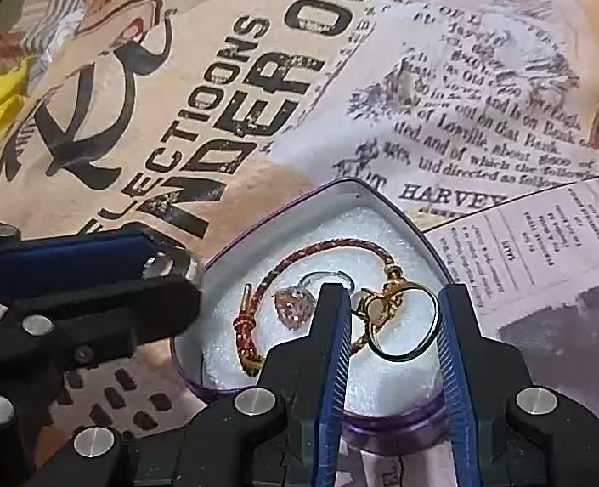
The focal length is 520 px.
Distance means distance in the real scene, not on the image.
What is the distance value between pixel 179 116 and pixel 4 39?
867 millimetres

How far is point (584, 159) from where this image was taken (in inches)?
8.87

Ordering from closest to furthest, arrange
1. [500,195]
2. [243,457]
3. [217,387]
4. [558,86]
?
[243,457]
[217,387]
[500,195]
[558,86]

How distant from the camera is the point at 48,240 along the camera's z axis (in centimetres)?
14.5

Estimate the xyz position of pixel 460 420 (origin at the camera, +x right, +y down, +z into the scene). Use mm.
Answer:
(27, 32, 86)

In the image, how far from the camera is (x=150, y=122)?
0.29 m

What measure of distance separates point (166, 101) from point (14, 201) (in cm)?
10.7

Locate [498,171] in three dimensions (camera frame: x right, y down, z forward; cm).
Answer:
(9.2, -3.3, 22.9)

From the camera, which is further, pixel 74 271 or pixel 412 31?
pixel 412 31

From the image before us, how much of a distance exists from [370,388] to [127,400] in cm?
10.3

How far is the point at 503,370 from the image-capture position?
9.1 centimetres

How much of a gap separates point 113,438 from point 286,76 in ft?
0.78

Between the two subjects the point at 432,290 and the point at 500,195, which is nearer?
the point at 432,290

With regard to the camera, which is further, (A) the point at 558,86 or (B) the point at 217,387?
(A) the point at 558,86

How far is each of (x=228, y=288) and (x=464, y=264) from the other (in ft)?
0.30

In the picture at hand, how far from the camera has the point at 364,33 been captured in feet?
0.92

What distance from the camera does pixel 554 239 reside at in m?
0.20

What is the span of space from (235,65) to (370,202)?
14.5 cm

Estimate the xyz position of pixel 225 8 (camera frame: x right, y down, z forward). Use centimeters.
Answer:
(-5.2, -14.9, 31.4)

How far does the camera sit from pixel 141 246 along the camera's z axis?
0.518ft

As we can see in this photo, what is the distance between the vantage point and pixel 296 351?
10.2cm

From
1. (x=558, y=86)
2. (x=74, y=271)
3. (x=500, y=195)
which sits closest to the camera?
(x=74, y=271)

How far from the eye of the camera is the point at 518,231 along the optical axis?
20.3cm
